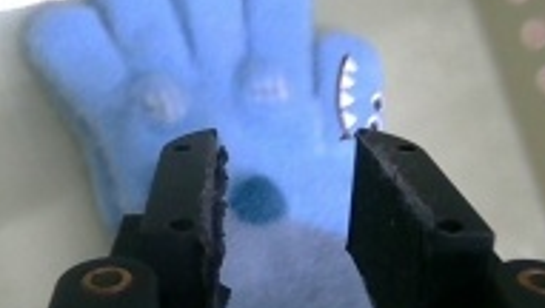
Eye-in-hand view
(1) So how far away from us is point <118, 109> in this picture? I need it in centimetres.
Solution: about 14.5 centimetres
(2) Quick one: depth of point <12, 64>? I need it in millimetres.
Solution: about 157 millimetres
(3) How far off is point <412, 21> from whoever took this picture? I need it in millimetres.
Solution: about 205 millimetres
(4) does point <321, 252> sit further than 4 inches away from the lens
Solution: yes
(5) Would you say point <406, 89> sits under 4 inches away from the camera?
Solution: no
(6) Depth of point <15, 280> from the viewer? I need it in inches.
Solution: about 6.1 inches
